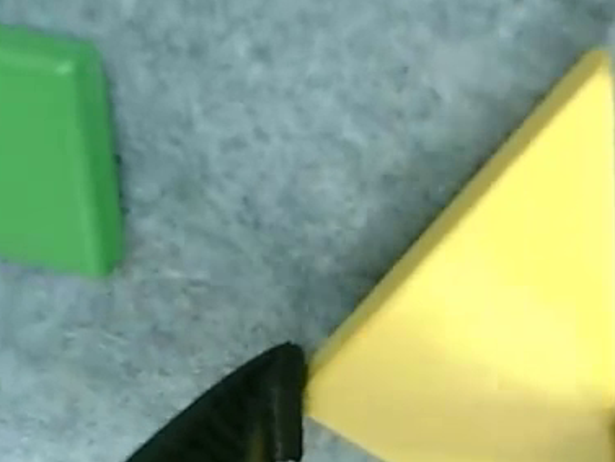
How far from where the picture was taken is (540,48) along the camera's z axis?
0.087m

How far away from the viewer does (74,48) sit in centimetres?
10.0

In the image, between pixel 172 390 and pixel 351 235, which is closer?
pixel 351 235

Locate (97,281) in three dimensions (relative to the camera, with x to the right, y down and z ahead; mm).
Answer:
(-36, 9, 131)

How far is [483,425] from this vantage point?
11.0 centimetres

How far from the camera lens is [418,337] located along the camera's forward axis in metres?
0.104

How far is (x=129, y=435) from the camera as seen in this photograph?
154 mm

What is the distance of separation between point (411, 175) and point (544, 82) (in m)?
0.022

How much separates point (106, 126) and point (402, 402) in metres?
0.059

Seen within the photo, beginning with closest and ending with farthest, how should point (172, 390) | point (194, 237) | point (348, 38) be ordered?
point (348, 38) < point (194, 237) < point (172, 390)

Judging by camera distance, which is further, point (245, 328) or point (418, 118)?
point (245, 328)

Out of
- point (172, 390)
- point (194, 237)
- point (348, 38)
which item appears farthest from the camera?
point (172, 390)

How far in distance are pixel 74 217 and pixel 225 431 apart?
0.124ft

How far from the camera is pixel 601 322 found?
96 mm

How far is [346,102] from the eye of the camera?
3.88 inches

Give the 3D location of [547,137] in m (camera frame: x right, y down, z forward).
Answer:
(0.028, -0.011, 0.084)

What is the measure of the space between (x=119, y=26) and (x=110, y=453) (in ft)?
0.310

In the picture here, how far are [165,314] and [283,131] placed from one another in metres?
0.045

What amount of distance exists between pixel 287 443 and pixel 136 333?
4.1 centimetres

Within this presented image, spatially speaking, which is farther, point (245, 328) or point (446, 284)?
point (245, 328)

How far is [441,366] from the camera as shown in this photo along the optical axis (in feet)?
0.348

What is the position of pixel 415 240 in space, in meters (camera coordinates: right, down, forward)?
(0.016, 0.001, 0.108)

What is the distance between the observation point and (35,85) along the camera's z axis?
0.327 feet
